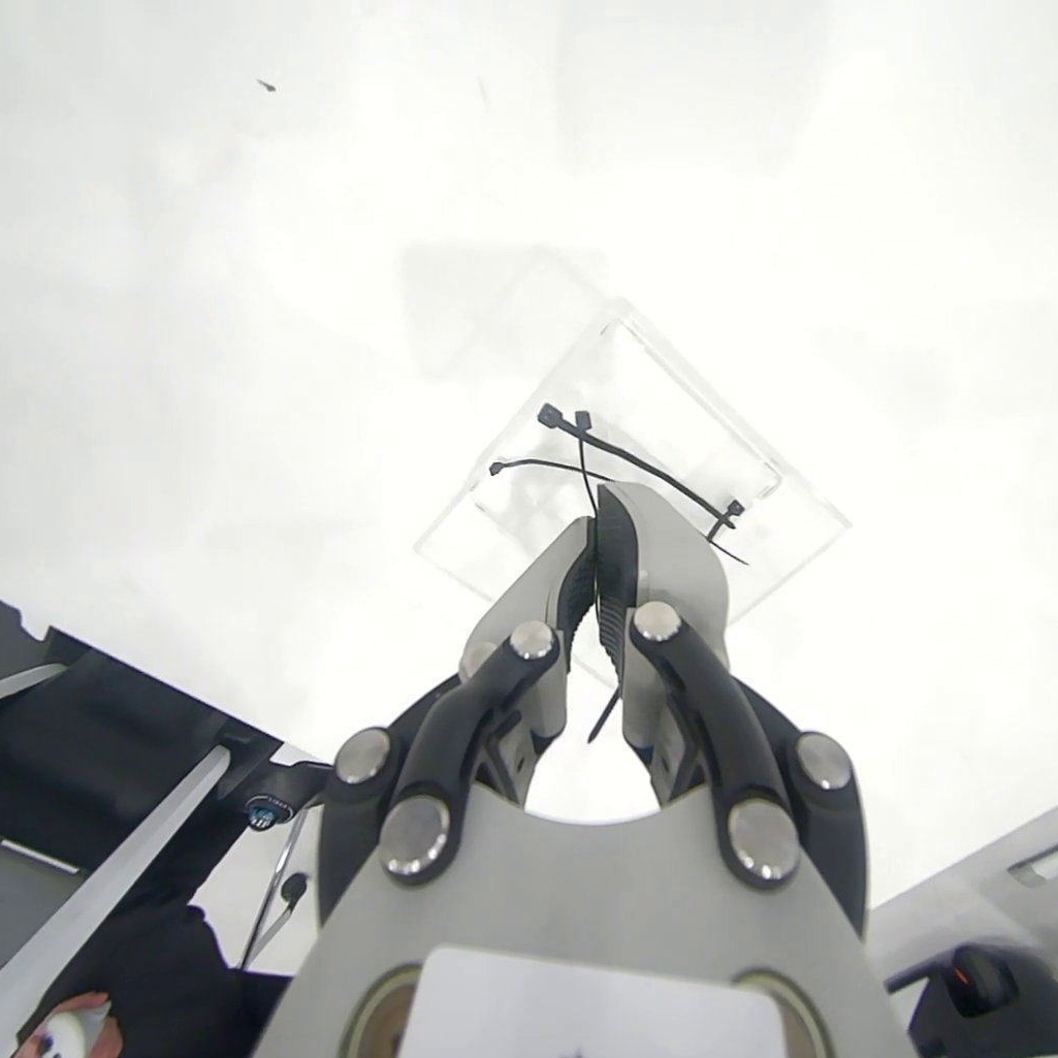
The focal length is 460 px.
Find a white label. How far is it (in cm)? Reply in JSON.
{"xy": [577, 1016], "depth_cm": 4.3}
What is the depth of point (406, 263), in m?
0.146
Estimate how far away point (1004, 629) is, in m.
0.198
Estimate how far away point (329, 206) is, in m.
0.141
